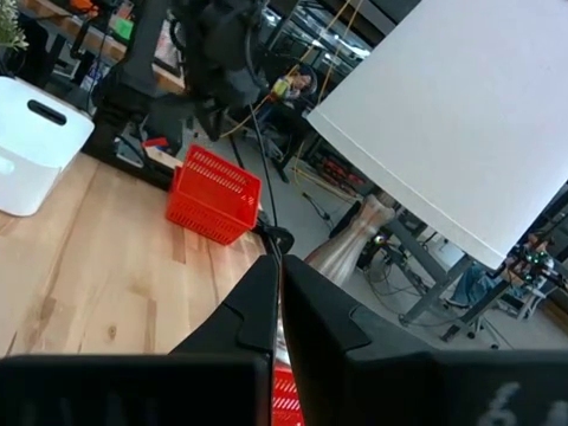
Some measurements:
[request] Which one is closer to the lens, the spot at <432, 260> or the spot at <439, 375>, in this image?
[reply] The spot at <439, 375>
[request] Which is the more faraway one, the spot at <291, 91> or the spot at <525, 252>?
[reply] The spot at <291, 91>
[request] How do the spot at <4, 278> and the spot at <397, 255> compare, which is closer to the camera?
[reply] The spot at <4, 278>
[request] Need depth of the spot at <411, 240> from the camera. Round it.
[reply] 3.5 m
